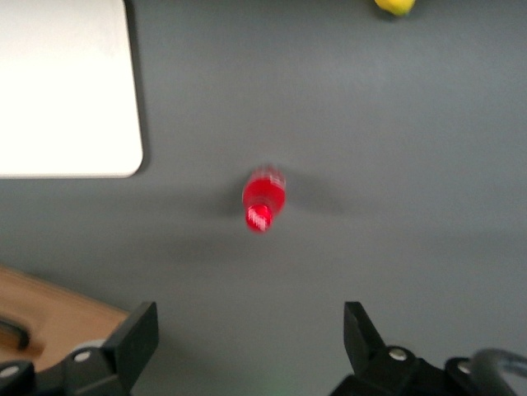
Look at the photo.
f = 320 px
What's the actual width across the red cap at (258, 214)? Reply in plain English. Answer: The width of the red cap at (258, 214) is 1.1 inches.
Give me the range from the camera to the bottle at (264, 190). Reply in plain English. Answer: Measured from the camera, the bottle at (264, 190) is 14.7 inches away.
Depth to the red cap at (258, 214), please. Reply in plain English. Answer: The red cap at (258, 214) lies at roughly 12.7 inches from the camera.
